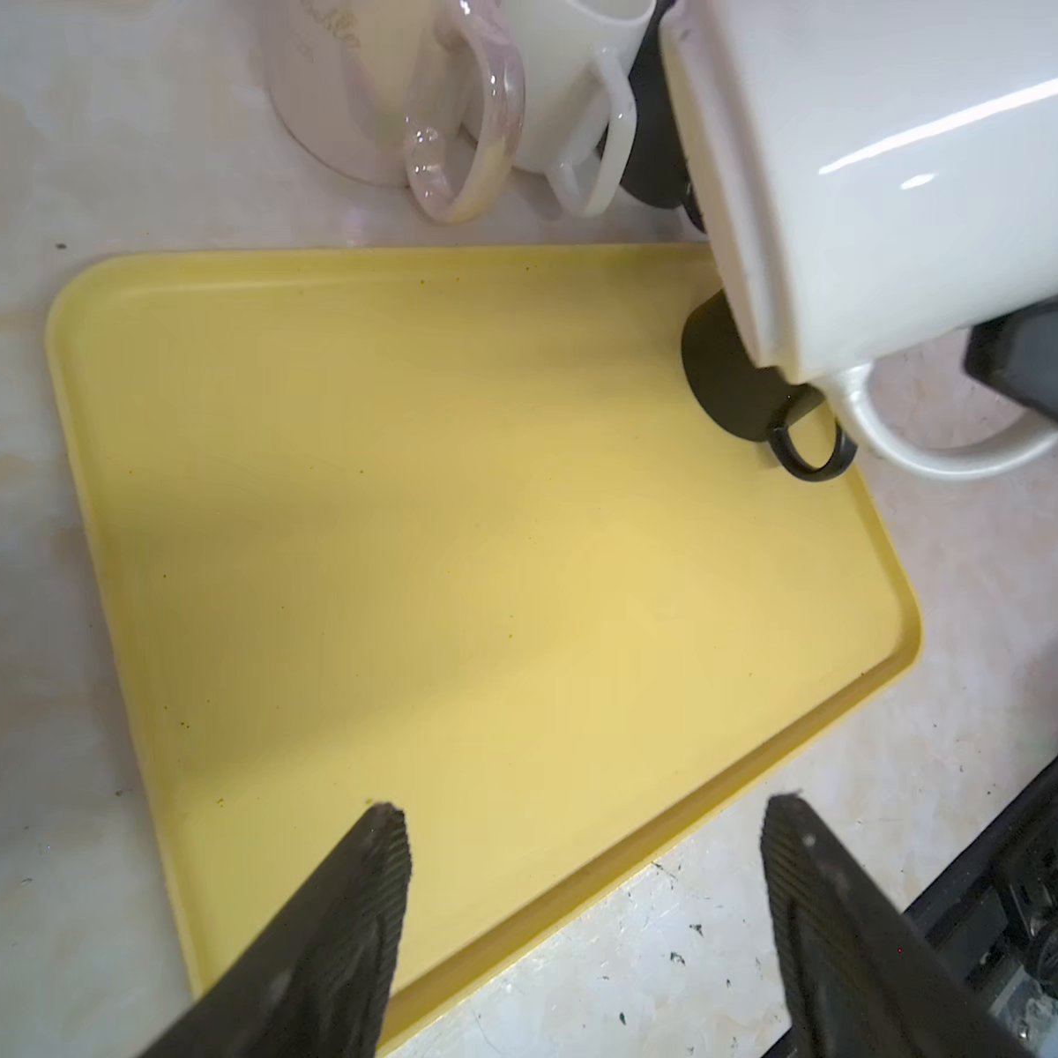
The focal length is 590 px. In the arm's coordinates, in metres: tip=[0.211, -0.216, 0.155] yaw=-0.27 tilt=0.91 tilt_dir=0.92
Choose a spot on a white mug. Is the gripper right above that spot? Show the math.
White mug: at (945, 160)
Spot straight below the gripper: (404, 789)
Gap right in the image: about 0.034 m
Gap up in the image: about 0.094 m
Image right, in the arm's axes = (cos(yaw), sin(yaw)) = (cos(-0.27), sin(-0.27)) = (0.964, -0.267)
Image up, in the arm's axes = (-sin(yaw), cos(yaw)) = (0.267, 0.964)
Move = gap right * image right + gap up * image up = 0.034 * (0.964, -0.267) + 0.094 * (0.267, 0.964) = (0.058, 0.082) m
Goal = tip + move = (0.211, -0.216) + (0.058, 0.082) = (0.269, -0.134) m
Distance to move = sqrt(0.058^2 + 0.082^2) = 0.100 m
Lined up (within 0.02 m)? 0.100 >= 0.02, so no
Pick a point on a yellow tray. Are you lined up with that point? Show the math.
Yellow tray: at (469, 592)
Spot straight below the gripper: (404, 789)
Gap right in the image: about 0.020 m
Gap up in the image: about 0.071 m
Image right, in the arm's axes = (cos(yaw), sin(yaw)) = (cos(-0.27), sin(-0.27)) = (0.964, -0.267)
Image up, in the arm's axes = (-sin(yaw), cos(yaw)) = (0.267, 0.964)
Move = gap right * image right + gap up * image up = 0.020 * (0.964, -0.267) + 0.071 * (0.267, 0.964) = (0.038, 0.063) m
Goal = tip + move = (0.211, -0.216) + (0.038, 0.063) = (0.249, -0.153) m
Distance to move = sqrt(0.038^2 + 0.063^2) = 0.074 m
Lined up (within 0.02 m)? 0.074 >= 0.02, so no
